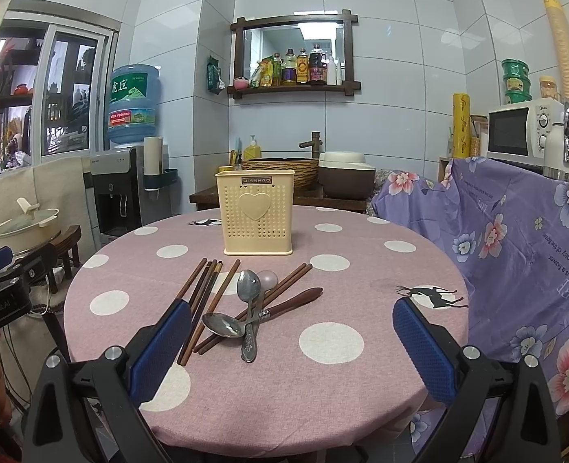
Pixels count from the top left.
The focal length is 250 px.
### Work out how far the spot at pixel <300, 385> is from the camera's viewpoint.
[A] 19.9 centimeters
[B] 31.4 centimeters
A

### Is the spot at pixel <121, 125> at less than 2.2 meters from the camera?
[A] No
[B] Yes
B

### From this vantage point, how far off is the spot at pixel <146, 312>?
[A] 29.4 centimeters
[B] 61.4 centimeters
A

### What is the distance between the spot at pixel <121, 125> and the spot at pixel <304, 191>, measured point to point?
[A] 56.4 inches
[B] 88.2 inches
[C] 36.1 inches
C

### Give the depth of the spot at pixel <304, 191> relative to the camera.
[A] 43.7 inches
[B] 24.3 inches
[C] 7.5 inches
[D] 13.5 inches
A

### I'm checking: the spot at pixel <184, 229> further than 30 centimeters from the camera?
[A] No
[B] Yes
B

